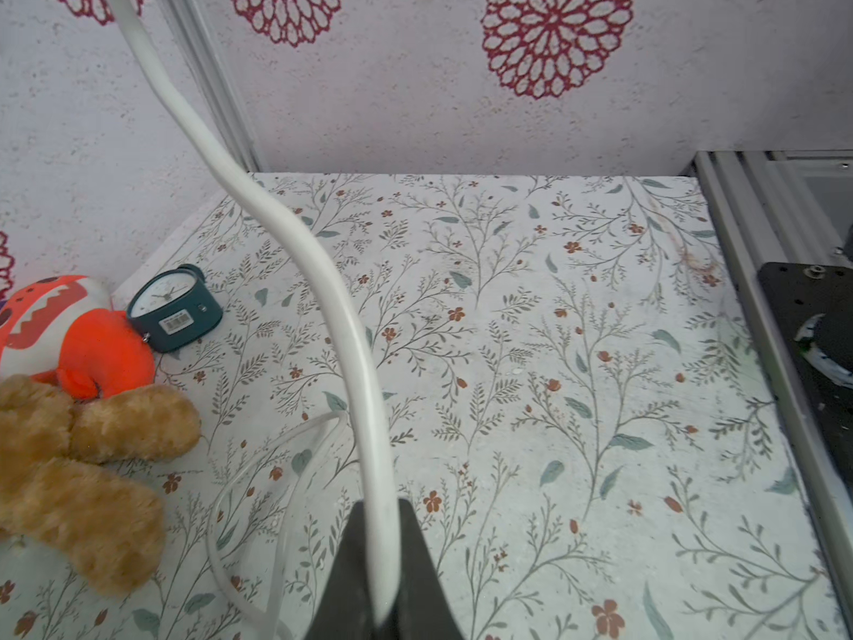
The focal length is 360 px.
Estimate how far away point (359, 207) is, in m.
0.547
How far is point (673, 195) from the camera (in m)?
0.450
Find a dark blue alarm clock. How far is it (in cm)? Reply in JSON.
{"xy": [172, 309], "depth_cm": 40.2}
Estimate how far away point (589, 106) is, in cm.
49.6
